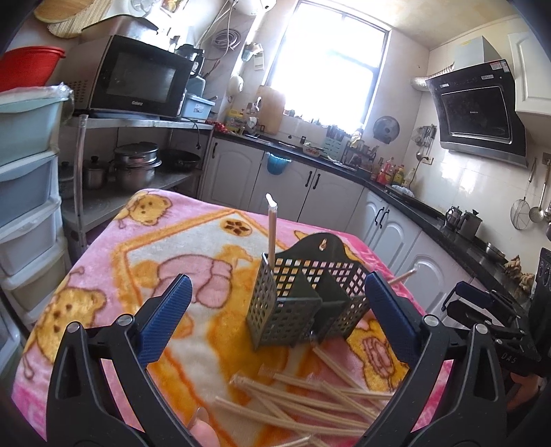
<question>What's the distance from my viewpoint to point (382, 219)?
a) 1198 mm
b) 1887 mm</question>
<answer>a) 1198 mm</answer>
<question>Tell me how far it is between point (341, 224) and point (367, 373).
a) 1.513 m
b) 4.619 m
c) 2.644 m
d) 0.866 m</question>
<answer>a) 1.513 m</answer>
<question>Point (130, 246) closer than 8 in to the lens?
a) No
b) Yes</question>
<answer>a) No</answer>
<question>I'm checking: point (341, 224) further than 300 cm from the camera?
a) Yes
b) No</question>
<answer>b) No</answer>
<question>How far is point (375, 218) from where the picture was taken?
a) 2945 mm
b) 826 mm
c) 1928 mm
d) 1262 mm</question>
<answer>d) 1262 mm</answer>
